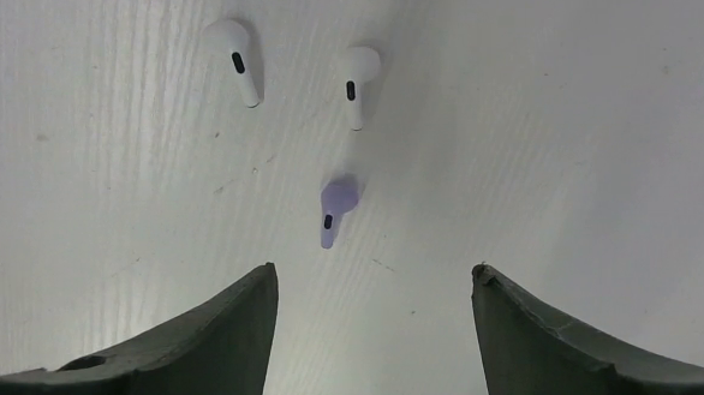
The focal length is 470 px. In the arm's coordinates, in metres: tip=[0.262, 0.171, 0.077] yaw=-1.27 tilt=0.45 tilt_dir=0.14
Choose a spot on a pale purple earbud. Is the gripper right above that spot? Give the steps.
Pale purple earbud: pixel (341, 192)
Going straight down, the gripper lands at: (364, 193)
Offset right in the image ≈ -0.010 m
Offset up in the image ≈ 0.002 m
Image right, in the arm's axes = (cos(yaw), sin(yaw)) = (cos(-1.27), sin(-1.27)) = (0.296, -0.955)
Image up, in the arm's axes = (-sin(yaw), cos(yaw)) = (0.955, 0.296)
Move = offset right · image right + offset up · image up = -0.010 · (0.296, -0.955) + 0.002 · (0.955, 0.296) = (-0.001, 0.010) m
New position = tip + move = (0.262, 0.171) + (-0.001, 0.010) = (0.261, 0.181) m
Distance to move = √((-0.001)² + 0.010²) = 0.010 m
Lined up (within 0.02 m)? 0.010 < 0.02, so yes
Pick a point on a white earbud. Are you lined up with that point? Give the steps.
White earbud: pixel (361, 63)
Going straight down, the gripper lands at: (364, 193)
Offset right in the image ≈ 0.000 m
Offset up in the image ≈ 0.058 m
Image right, in the arm's axes = (cos(yaw), sin(yaw)) = (cos(-1.27), sin(-1.27)) = (0.296, -0.955)
Image up, in the arm's axes = (-sin(yaw), cos(yaw)) = (0.955, 0.296)
Move = offset right · image right + offset up · image up = 0.000 · (0.296, -0.955) + 0.058 · (0.955, 0.296) = (0.055, 0.017) m
New position = tip + move = (0.262, 0.171) + (0.055, 0.017) = (0.317, 0.188) m
Distance to move = √(0.055² + 0.017²) = 0.058 m
Lined up (within 0.02 m)? 0.058 ≥ 0.02, so no
